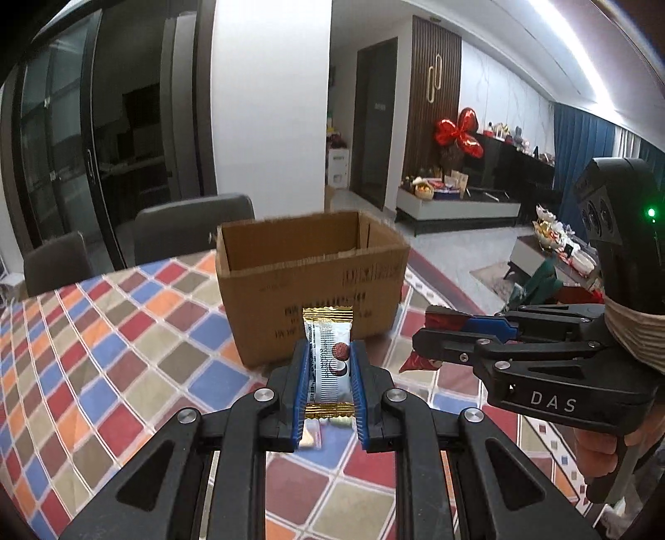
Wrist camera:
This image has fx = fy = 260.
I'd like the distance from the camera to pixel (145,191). ~2.460 m
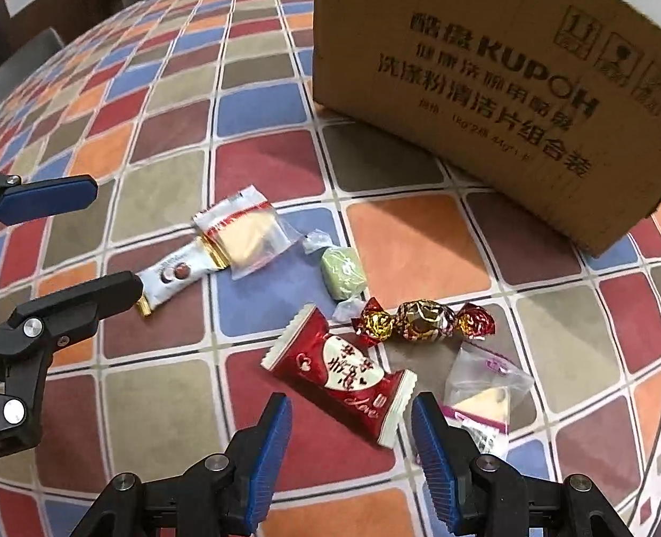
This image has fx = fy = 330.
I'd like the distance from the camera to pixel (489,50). ~0.122 m
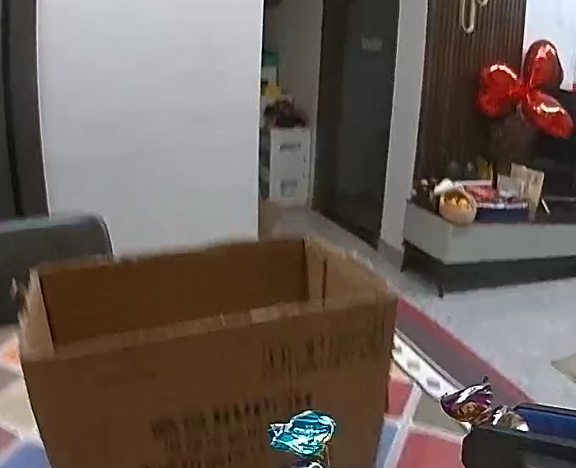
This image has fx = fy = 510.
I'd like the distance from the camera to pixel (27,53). ~1.104 m
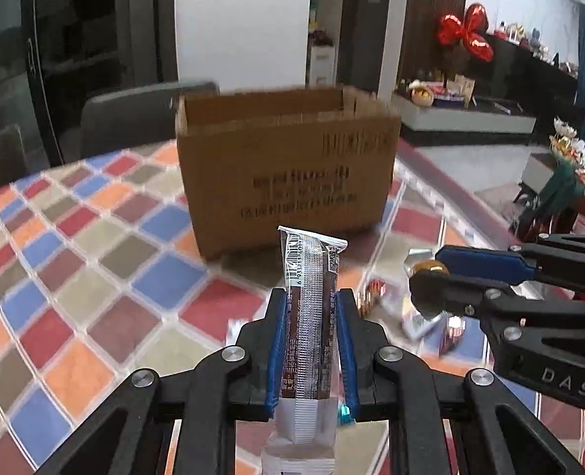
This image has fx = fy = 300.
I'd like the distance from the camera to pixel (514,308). ~0.095 m
